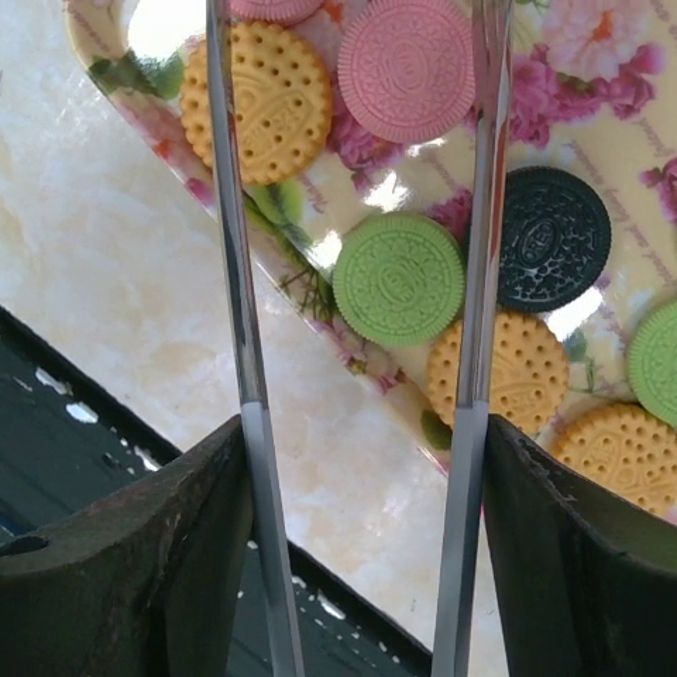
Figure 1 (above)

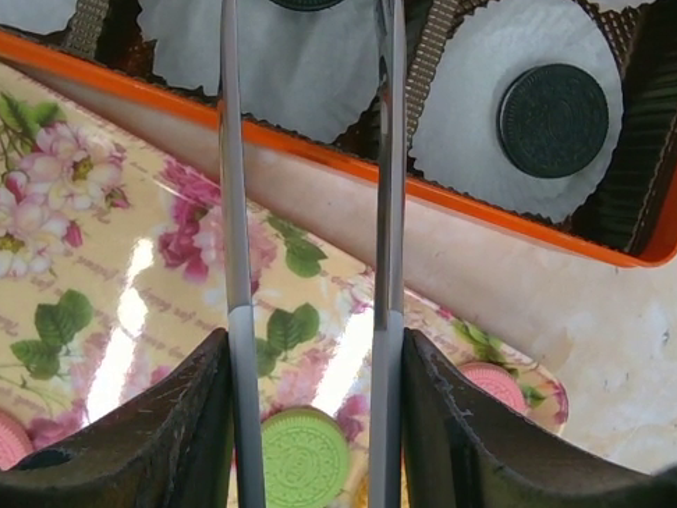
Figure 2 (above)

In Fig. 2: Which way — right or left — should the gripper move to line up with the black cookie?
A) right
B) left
A)
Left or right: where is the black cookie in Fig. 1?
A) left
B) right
B)
